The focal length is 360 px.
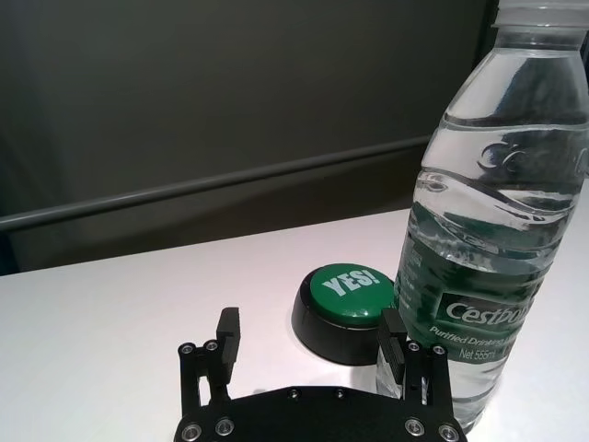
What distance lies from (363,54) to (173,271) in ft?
2.609

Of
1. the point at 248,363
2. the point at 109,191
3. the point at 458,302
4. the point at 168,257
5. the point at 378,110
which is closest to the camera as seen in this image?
the point at 458,302

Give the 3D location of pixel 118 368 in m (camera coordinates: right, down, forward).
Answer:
(-0.121, 0.104, 0.250)

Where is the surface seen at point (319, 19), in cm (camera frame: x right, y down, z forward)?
(6.4, -45.7, 81.7)

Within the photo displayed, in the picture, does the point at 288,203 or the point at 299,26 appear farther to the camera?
the point at 288,203

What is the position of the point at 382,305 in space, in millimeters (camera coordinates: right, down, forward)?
(65, 60, 257)

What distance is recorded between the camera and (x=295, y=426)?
0.096 meters

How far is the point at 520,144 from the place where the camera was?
12.1 centimetres

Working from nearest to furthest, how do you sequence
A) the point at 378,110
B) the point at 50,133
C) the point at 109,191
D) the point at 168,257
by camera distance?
the point at 168,257 → the point at 50,133 → the point at 109,191 → the point at 378,110

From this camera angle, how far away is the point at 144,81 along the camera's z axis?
69.7cm

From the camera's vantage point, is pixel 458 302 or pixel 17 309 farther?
pixel 17 309

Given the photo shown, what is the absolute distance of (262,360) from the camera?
25.9 cm

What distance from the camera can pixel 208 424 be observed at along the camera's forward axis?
3.80 inches

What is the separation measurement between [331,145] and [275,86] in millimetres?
247

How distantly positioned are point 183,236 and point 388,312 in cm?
81.6

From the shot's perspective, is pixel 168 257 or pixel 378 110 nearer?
pixel 168 257

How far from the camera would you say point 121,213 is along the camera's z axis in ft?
2.662

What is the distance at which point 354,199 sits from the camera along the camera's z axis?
116.2 cm

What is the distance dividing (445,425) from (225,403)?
6.1cm

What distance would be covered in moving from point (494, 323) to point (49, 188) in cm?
80.0

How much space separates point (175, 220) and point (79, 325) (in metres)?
0.621

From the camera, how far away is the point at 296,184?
1030mm

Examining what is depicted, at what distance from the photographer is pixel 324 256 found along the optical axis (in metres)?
0.382
